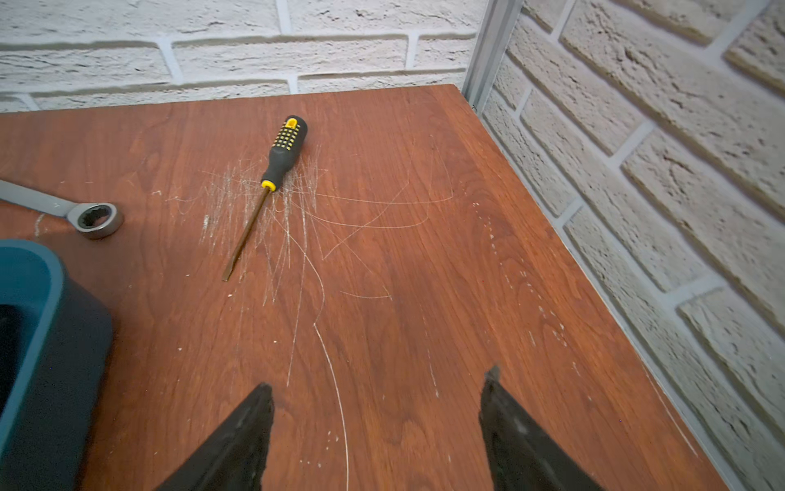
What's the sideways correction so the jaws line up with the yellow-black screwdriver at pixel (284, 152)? Left by 0.105 metres
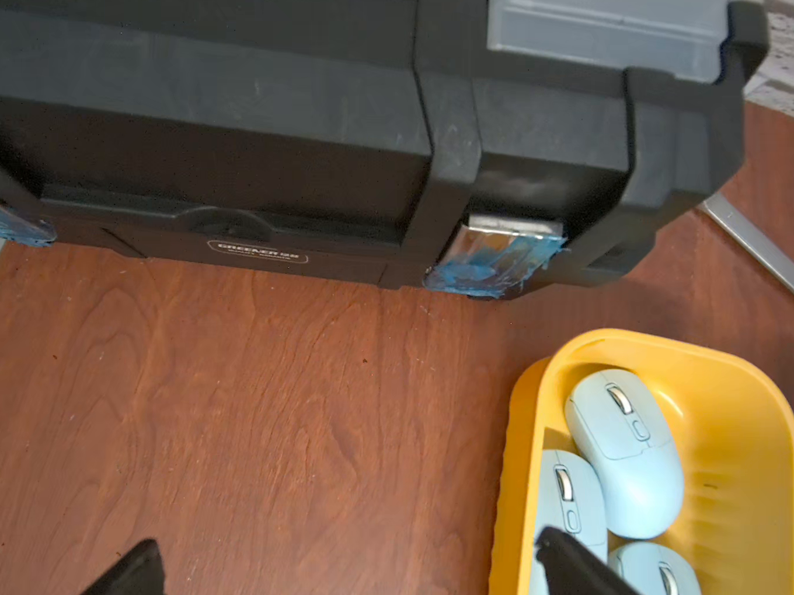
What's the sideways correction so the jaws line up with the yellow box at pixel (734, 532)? Right by 0.247 metres
